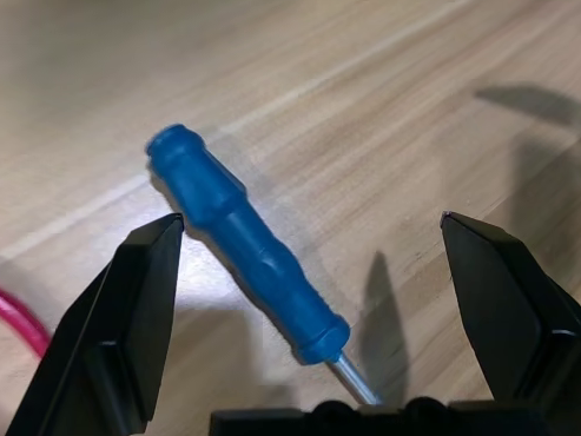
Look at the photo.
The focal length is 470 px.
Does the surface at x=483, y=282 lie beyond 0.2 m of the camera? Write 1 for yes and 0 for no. 0
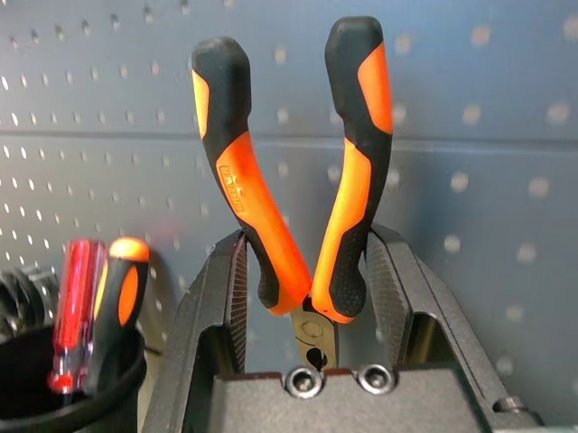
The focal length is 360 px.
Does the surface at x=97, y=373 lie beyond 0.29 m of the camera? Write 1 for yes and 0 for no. 0
